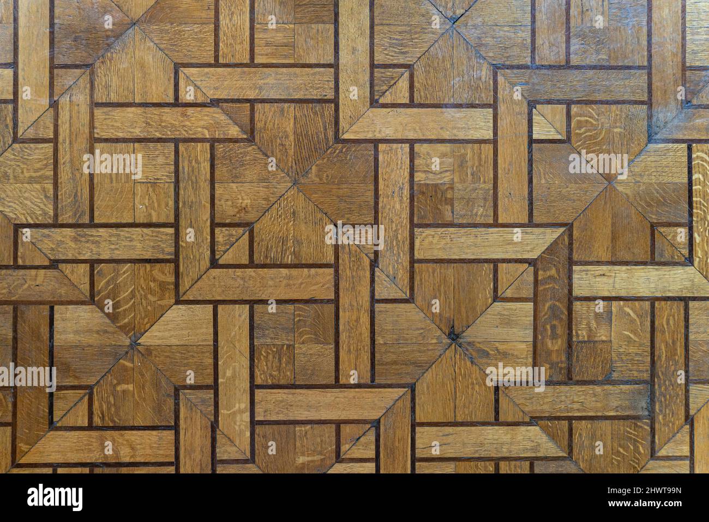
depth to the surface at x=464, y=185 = 1.36 m.
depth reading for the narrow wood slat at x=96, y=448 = 1.34 m.
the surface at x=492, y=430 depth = 1.36 m.
